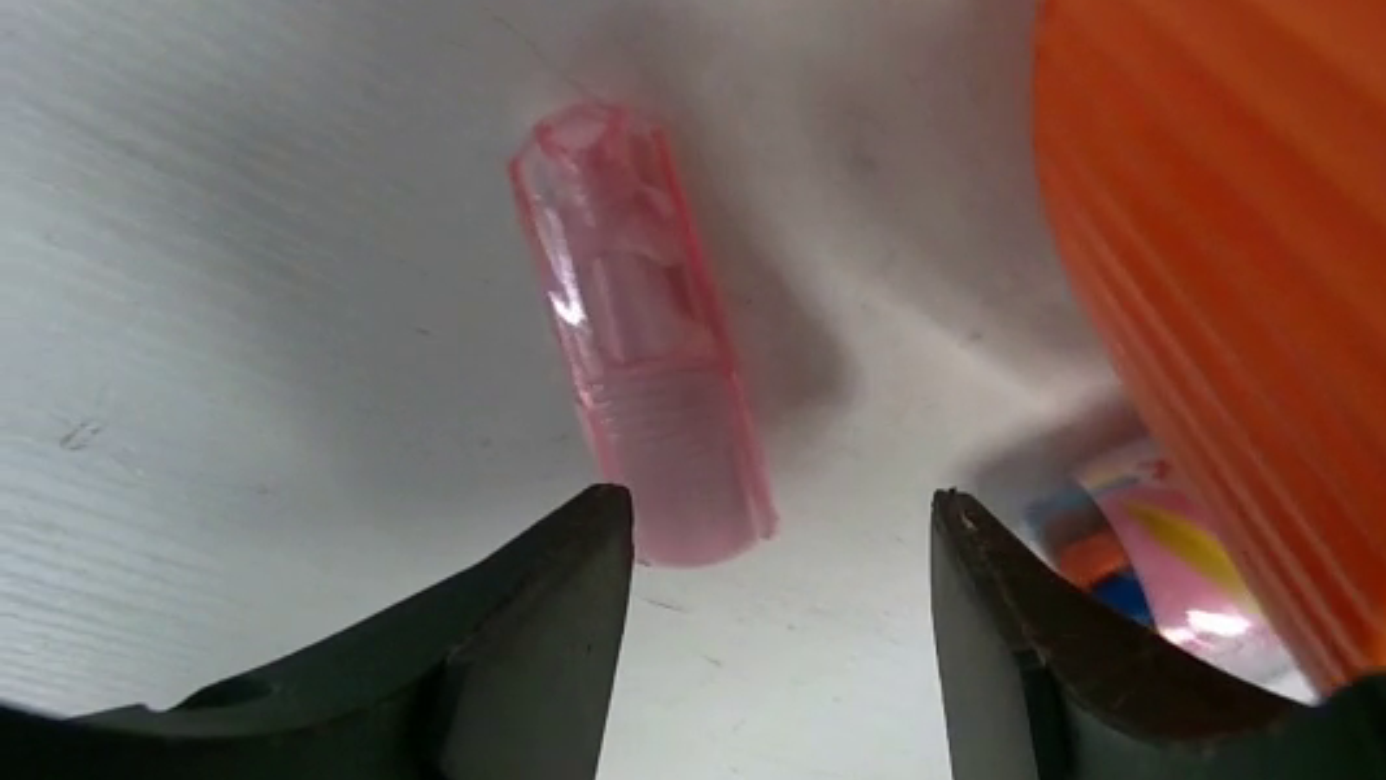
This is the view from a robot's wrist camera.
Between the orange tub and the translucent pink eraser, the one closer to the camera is the orange tub.
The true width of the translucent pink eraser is 23 millimetres.
